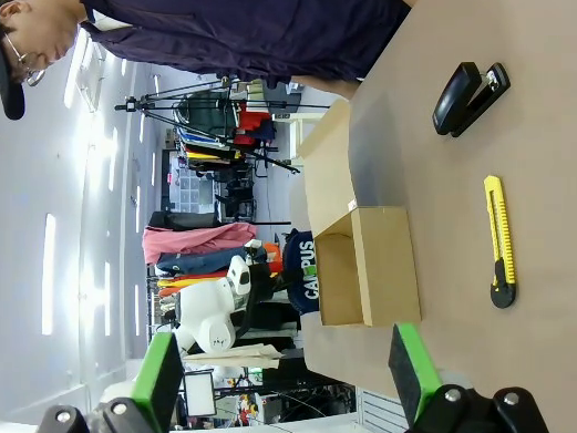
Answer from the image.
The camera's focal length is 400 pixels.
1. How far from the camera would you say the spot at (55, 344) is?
318.7 cm
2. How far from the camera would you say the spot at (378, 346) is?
72.1 cm
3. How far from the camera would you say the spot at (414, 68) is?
56.6 cm
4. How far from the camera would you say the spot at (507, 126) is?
38.8 cm
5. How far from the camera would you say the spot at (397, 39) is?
60.5 cm
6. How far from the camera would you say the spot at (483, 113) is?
42.6 cm
